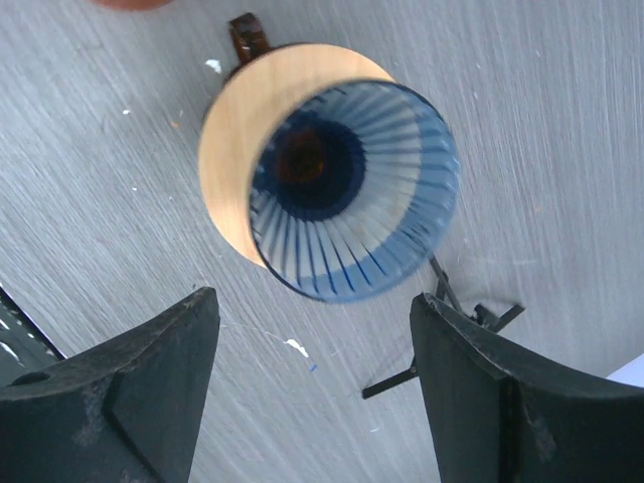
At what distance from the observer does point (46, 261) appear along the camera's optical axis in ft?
0.95

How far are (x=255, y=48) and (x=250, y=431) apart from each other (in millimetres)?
323

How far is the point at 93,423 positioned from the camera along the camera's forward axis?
67 mm

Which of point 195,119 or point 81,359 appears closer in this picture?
point 81,359

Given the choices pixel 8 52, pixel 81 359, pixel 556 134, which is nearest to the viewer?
pixel 81 359

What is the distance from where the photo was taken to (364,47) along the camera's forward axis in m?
0.31

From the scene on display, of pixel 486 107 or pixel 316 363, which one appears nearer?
pixel 486 107

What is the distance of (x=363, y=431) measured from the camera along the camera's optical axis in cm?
44.2

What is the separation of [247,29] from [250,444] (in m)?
0.35

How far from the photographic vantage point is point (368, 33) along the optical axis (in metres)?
0.30

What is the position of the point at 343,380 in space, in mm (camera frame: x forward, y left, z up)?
(410, -21, -132)

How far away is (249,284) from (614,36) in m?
0.38

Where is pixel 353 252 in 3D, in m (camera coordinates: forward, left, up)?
(0.222, -0.016, -0.005)

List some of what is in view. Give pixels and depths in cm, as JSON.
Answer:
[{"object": "wooden collar", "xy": [229, 151], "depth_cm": 21.0}]

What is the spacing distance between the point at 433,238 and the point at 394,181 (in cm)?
3.8

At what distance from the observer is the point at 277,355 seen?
0.38m

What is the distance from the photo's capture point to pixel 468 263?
40.9 centimetres

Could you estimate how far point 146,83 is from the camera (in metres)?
0.27
